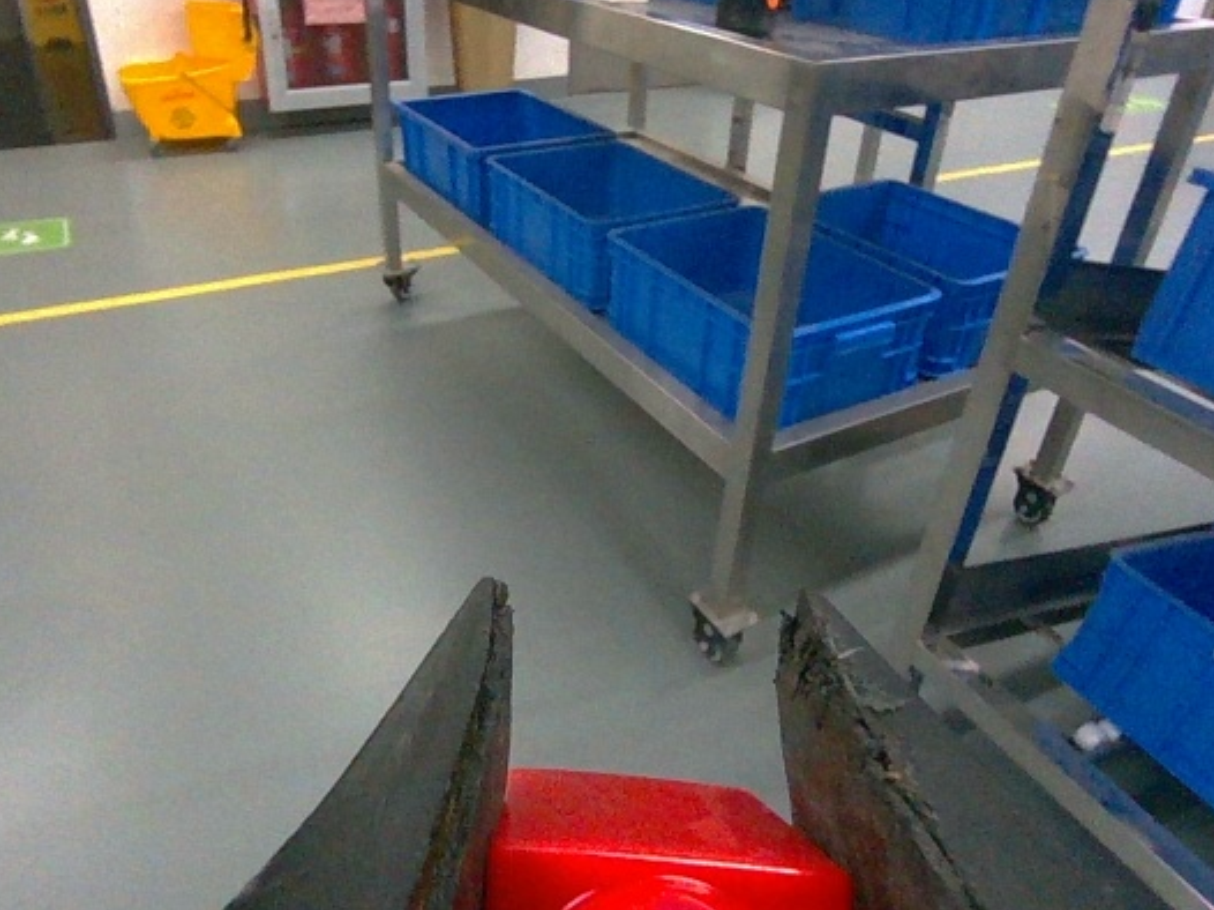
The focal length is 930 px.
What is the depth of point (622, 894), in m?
0.074
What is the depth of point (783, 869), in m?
0.075
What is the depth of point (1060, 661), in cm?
107.6
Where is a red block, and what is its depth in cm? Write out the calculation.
Position in the image: (663, 867)
Opposite edges: (490, 858), (829, 858)
Span in the image = 829 − 490 = 339 px
True span ≈ 2.9 cm
Distance from the camera = focal length × true span ÷ span in the image = 930 × 2.9 ÷ 339 = 8.0 cm
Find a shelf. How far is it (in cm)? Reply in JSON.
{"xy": [778, 257], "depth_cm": 108.4}
